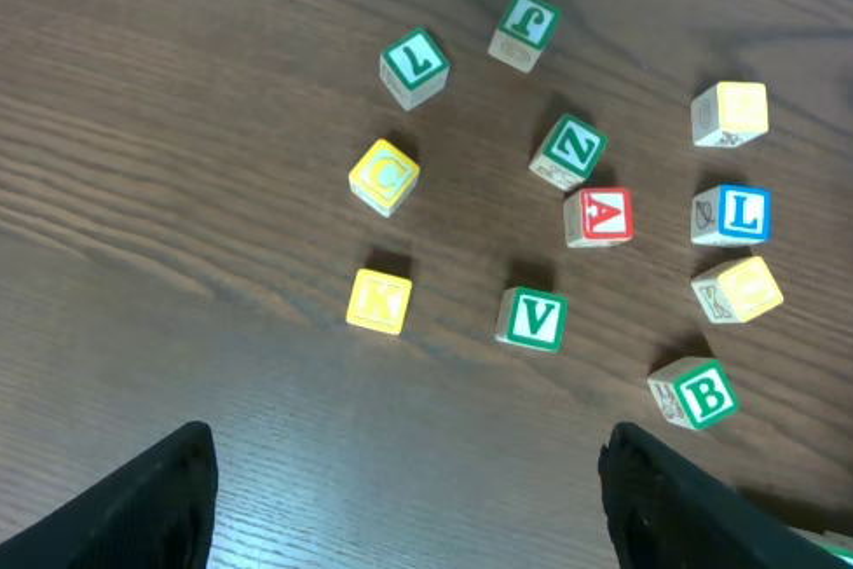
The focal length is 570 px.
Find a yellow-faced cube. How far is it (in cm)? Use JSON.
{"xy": [384, 175], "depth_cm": 31.6}
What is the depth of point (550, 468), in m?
0.329
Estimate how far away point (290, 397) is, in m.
0.327
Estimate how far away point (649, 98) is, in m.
0.362
